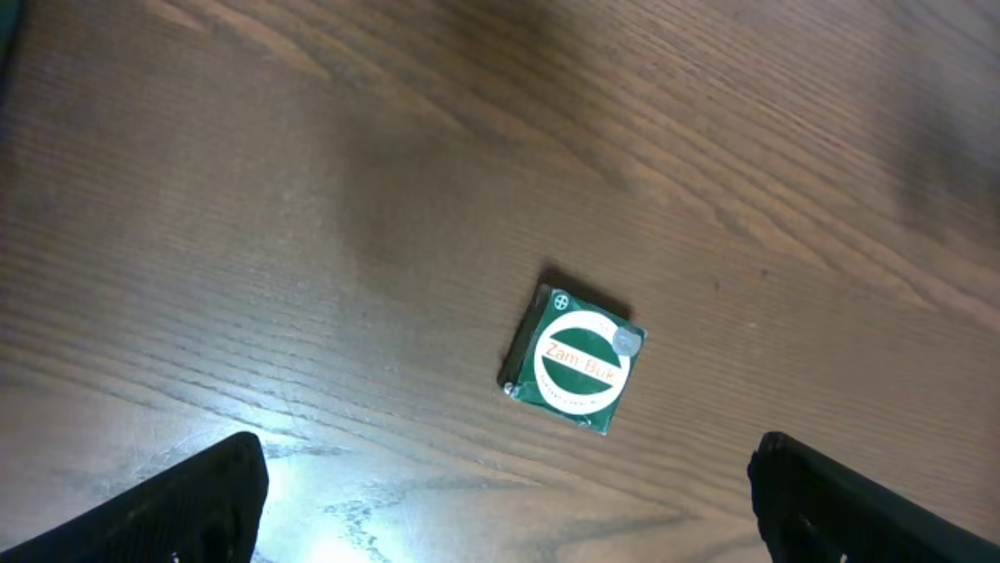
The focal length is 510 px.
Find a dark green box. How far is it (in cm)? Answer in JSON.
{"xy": [578, 344], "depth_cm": 26.9}
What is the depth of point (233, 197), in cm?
24.4
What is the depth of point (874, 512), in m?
0.065
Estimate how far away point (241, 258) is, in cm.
24.5
